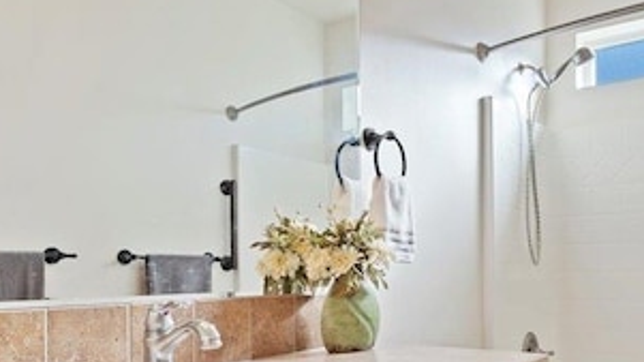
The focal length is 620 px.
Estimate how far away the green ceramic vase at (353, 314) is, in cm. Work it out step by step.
Opposite edges: (350, 274), (350, 353)
True span ≈ 19.7 cm
Apparent span = 353 - 274 = 79 px
Distance from the camera = focal length * true span / apparent span = 620 * 19.7 / 79 = 154.6 cm
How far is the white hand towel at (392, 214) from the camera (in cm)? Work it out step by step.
Opposite edges: (390, 176), (394, 261)
True span ≈ 24.1 cm
Apparent span = sqrt((394 - 390)^2 + (261 - 176)^2) = 85 px
Distance from the camera = focal length * true span / apparent span = 620 * 24.1 / 85 = 175.8 cm
